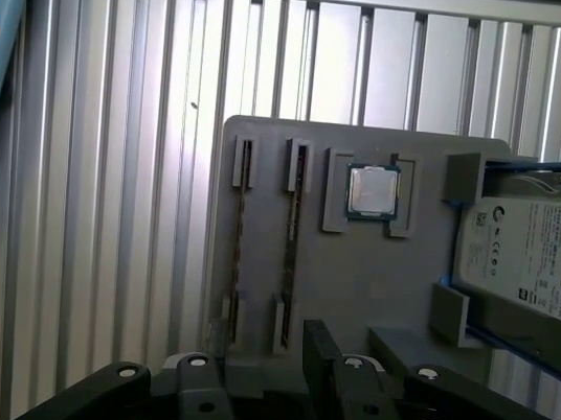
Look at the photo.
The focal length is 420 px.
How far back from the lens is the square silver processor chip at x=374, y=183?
Around 28.1 centimetres.

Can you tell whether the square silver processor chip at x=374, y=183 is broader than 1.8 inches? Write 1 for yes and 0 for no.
0

